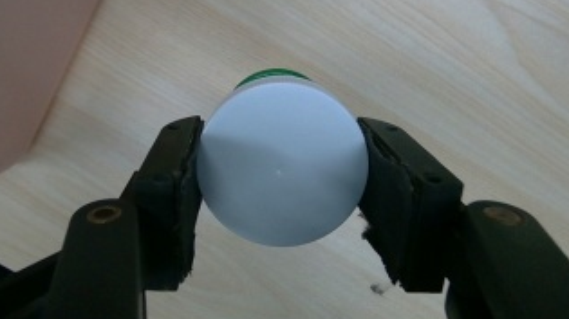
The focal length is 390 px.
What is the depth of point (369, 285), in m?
0.214
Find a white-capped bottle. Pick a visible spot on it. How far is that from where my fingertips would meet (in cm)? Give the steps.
Where the fingertips would meet: at (274, 144), depth ≈ 11.2 cm
White-capped bottle: at (280, 164), depth ≈ 8.9 cm
Ahead = object depth - fingertip depth = 8.9 - 11.2 = -2.3 cm
Right of the fingertips ≈ 0.0 cm
Down from the fingertips ≈ 0.3 cm
Total distance = √(ahead² + right² + down²) = √((-2.3)² + 0.0² + 0.3²) = 2.3 cm
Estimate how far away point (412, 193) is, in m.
0.071
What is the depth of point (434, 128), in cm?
19.8
